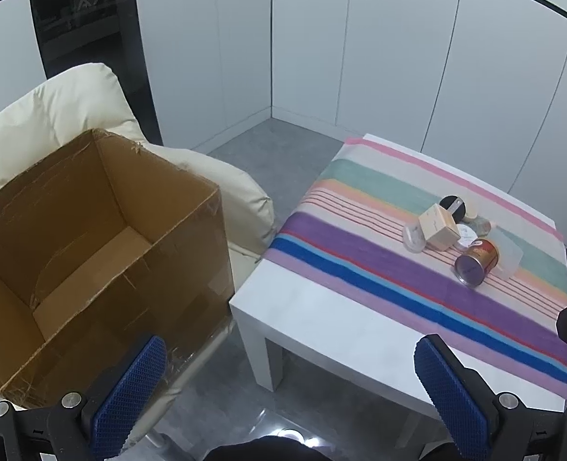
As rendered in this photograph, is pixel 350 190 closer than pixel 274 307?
No

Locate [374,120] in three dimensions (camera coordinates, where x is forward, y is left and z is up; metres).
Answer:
(1.334, -0.438, 0.543)

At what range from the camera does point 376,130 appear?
135.9 cm

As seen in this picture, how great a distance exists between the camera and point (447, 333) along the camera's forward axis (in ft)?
1.117

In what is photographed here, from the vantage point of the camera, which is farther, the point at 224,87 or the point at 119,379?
the point at 224,87

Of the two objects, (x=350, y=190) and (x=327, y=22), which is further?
(x=327, y=22)

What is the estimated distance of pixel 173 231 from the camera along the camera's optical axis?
231 millimetres

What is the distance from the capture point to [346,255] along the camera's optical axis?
43.1 cm

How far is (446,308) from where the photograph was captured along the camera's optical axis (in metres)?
0.367

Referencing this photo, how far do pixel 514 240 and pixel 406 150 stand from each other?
1.072ft

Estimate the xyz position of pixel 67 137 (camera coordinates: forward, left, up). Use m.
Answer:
(0.472, 0.446, 0.200)

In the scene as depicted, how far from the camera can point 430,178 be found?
1.880ft

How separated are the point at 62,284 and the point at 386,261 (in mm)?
556

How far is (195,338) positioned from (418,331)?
0.290m

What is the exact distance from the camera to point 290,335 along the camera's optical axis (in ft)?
1.142

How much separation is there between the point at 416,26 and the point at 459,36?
184 millimetres

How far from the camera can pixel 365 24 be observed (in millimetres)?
1035
